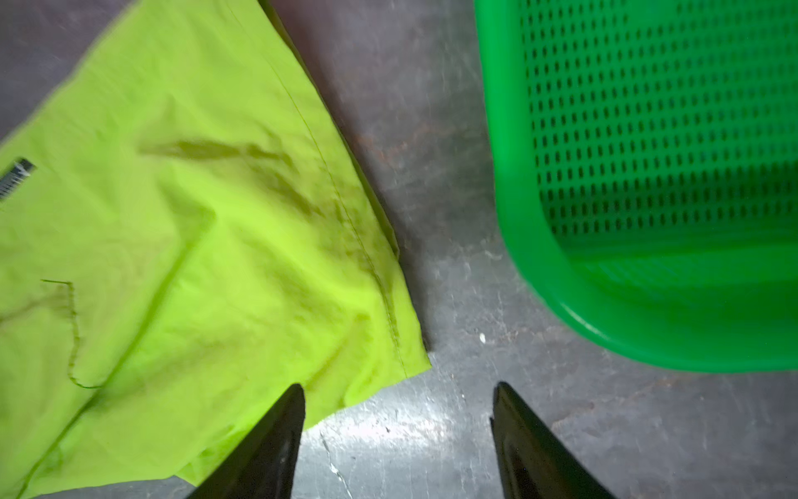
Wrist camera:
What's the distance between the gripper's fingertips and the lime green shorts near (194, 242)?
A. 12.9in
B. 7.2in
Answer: B
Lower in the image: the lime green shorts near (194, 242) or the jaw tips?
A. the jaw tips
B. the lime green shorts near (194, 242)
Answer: A
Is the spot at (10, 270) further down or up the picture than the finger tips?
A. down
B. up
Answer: B
